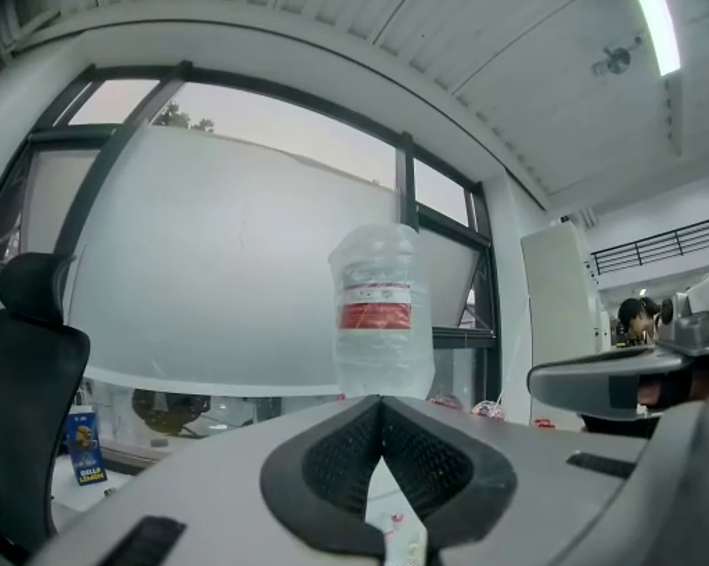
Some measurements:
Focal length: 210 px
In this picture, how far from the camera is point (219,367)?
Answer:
Maybe 75.8 centimeters.
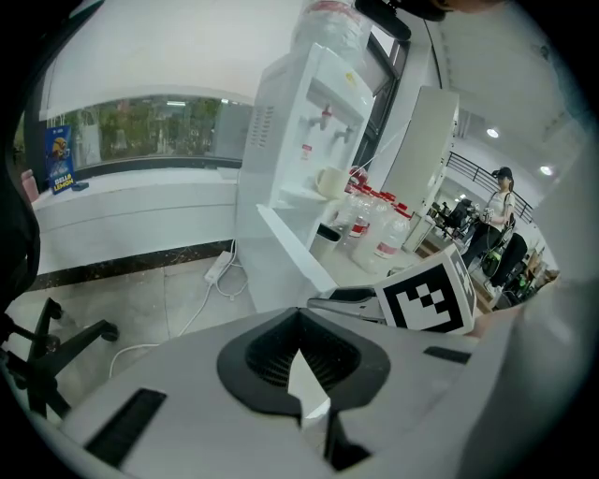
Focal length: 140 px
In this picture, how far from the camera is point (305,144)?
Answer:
Maybe 35.2 centimeters.
